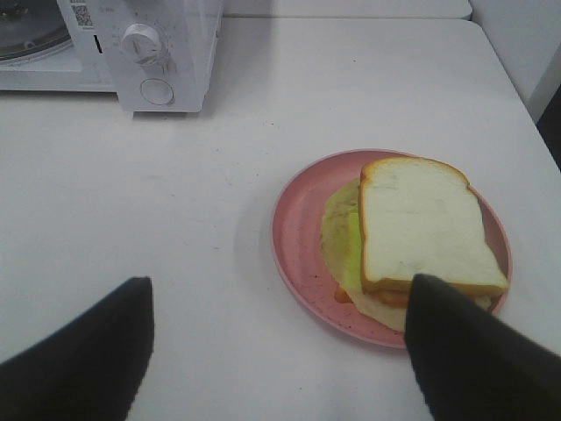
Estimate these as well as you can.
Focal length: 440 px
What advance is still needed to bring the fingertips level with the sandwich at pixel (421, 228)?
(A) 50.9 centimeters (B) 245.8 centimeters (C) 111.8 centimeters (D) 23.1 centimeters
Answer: D
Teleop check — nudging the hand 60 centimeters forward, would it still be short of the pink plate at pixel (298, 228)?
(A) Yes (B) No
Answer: B
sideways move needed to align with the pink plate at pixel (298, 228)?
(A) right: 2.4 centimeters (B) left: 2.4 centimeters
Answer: A
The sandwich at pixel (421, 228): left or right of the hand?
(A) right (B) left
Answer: A
